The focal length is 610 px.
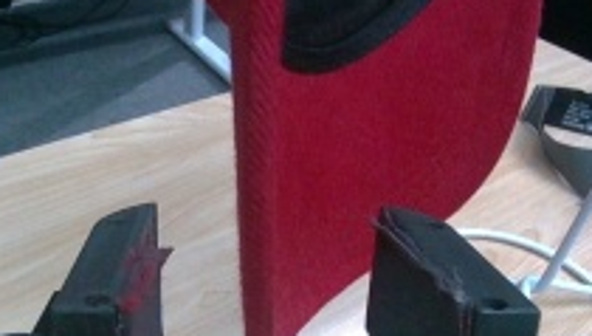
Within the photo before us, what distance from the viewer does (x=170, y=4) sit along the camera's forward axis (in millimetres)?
2126

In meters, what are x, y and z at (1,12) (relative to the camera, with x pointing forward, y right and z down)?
(1.937, -0.955, -0.506)

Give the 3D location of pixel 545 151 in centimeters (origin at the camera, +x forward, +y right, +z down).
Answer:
(50.5, 18.9, -1.1)

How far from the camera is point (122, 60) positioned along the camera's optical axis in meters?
1.780

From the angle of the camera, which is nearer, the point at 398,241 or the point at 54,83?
the point at 398,241

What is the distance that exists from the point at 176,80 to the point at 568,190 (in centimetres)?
138.7

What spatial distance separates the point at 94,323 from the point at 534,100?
0.525m

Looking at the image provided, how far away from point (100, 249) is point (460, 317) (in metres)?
0.049

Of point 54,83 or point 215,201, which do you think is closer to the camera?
point 215,201

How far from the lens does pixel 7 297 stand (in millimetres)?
320

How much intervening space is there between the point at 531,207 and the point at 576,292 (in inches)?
3.20

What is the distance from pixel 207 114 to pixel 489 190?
22.1cm

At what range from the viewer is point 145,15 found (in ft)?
6.676

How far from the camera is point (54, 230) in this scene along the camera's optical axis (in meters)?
0.368

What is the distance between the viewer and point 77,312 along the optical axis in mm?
68

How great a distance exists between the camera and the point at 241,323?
331 millimetres

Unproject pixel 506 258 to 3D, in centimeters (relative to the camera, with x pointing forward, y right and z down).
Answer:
(40.4, 13.1, 5.8)

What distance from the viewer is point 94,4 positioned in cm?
207.0

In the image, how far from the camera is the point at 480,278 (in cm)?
8.4

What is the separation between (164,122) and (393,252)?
407mm

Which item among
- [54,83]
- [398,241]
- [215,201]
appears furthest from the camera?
[54,83]

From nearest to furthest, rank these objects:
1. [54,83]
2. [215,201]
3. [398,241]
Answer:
[398,241] → [215,201] → [54,83]
